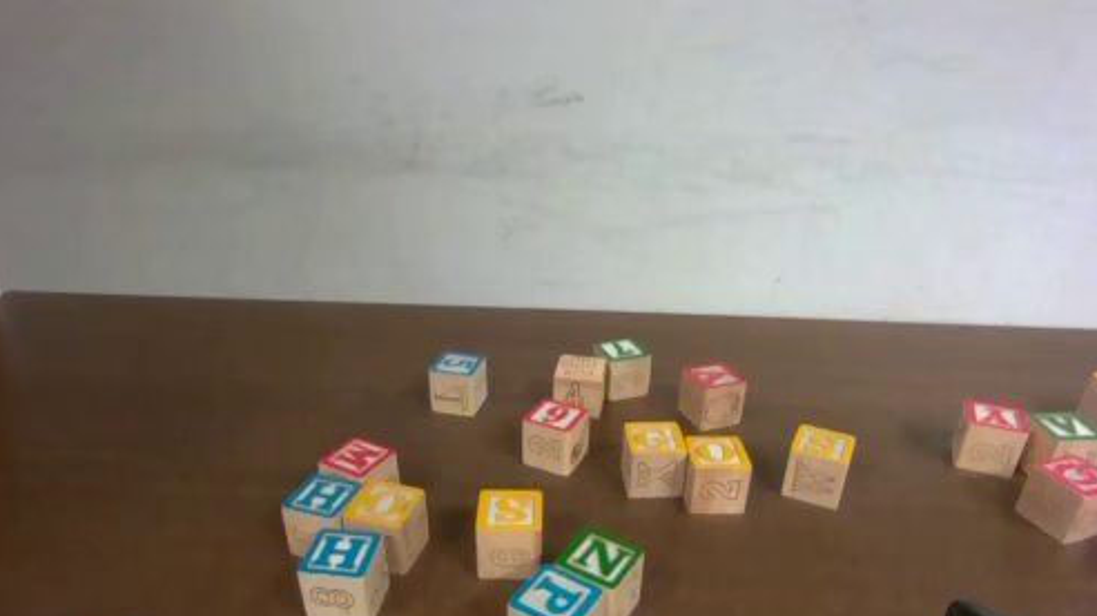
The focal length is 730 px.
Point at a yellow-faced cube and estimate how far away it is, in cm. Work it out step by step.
Position in the image: (821, 454)
Edge pixels: (809, 503), (827, 429)
Span in pixels = √((827 - 809)² + (503 - 429)²) = 76 px
True span ≈ 4.1 cm
Distance = focal length × true span / span in pixels = 730 × 4.1 / 76 = 39.4 cm
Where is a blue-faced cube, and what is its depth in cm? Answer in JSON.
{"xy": [554, 612], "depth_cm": 28.7}
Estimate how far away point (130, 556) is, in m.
0.360
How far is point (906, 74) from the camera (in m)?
0.512
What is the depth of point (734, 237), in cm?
58.4
